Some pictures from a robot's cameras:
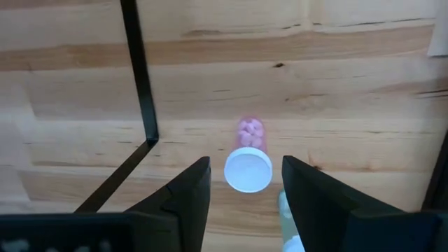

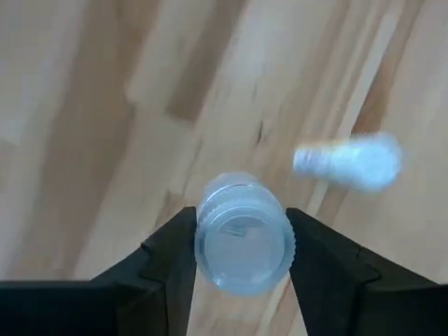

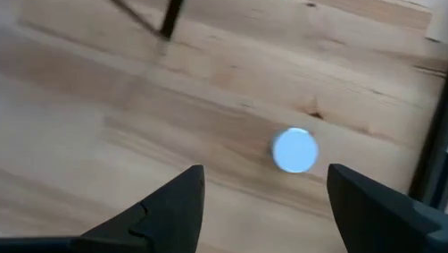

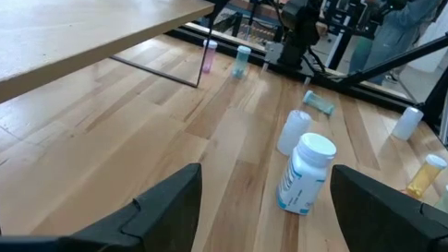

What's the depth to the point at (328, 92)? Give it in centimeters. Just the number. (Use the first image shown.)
16.6
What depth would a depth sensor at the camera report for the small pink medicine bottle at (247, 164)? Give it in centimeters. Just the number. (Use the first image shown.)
12.5
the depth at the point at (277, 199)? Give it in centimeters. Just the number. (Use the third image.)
24.6
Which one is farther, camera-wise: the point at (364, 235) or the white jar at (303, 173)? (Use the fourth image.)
white jar at (303, 173)
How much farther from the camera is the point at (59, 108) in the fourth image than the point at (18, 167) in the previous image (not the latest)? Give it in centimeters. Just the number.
13.3
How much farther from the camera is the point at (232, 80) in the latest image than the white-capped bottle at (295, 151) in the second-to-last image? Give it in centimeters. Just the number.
43.5
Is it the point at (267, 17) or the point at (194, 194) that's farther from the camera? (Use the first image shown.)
point at (267, 17)
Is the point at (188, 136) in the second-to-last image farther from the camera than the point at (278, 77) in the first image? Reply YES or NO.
YES
